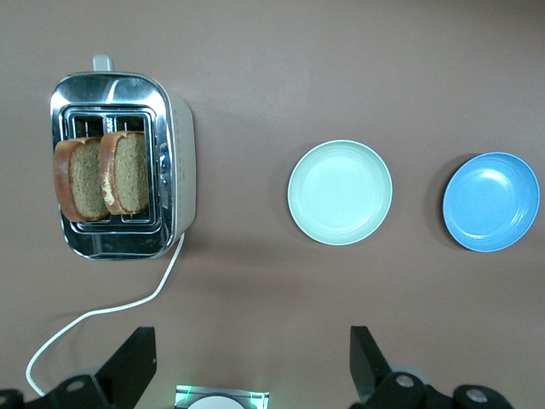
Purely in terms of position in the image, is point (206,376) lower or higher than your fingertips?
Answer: In the image, point (206,376) appears lower than the fingertips.
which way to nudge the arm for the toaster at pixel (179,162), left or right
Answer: To center on the toaster at pixel (179,162), the arm must translate left.
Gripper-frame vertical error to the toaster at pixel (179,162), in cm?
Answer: The up/down offset of the toaster at pixel (179,162) from the tool axis, in the gripper frame, is 10.0 cm up.
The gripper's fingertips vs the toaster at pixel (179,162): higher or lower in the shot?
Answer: In the shot, the gripper's fingertips appear lower than the toaster at pixel (179,162).
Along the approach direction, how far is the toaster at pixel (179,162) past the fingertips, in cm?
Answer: The approach depth from the fingertips to the toaster at pixel (179,162) is about 30.8 cm.
